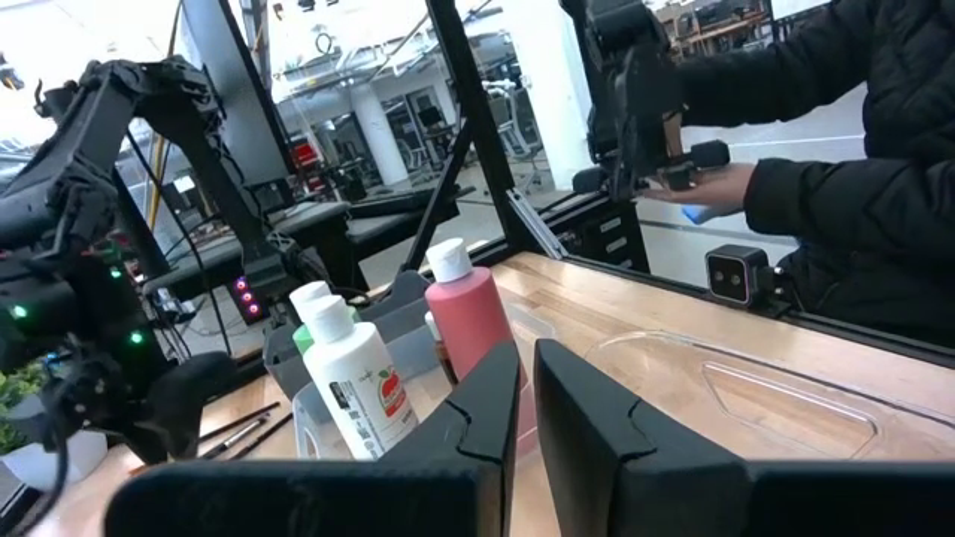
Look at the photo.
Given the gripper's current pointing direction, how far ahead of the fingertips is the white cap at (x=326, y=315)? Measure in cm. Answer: The approach depth from the fingertips to the white cap at (x=326, y=315) is about 17.0 cm.
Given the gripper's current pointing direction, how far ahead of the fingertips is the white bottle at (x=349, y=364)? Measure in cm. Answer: The approach depth from the fingertips to the white bottle at (x=349, y=364) is about 17.8 cm.
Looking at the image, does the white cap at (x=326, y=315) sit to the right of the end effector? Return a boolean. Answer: false
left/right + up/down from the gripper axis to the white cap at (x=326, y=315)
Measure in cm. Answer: The alignment correction needed for the white cap at (x=326, y=315) in the gripper's own frame is 10.5 cm to the left and 6.9 cm down.
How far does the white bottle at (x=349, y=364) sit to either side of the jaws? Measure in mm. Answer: To line the gripper up with the white bottle at (x=349, y=364), it needs to move 96 mm to the left.
